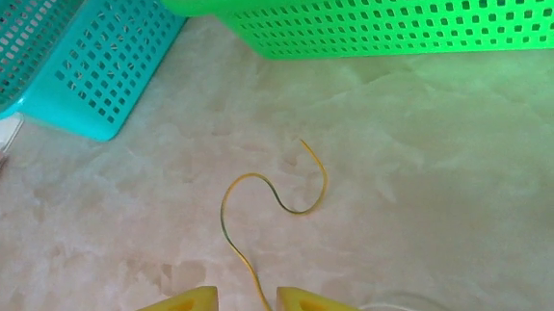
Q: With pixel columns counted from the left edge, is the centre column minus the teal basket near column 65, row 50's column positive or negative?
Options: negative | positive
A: positive
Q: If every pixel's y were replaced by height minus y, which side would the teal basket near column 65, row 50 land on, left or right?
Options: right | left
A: left
